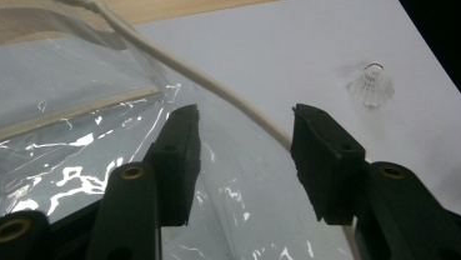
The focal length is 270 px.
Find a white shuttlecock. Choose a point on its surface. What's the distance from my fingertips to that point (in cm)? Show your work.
Where the fingertips would meet: at (243, 128), depth ≈ 11.4 cm
White shuttlecock: at (371, 89), depth ≈ 45.0 cm
Ahead = object depth - fingertip depth = 45.0 - 11.4 = 33.6 cm
Right of the fingertips ≈ 24.3 cm
Down from the fingertips ≈ -4.2 cm
Distance = sqrt(ahead^2 + right^2 + down^2) = sqrt(33.6^2 + 24.3^2 + (-4.2)^2) = 41.7 cm
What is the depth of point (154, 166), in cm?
7.3
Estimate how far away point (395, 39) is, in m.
0.525
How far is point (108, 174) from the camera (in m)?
0.289
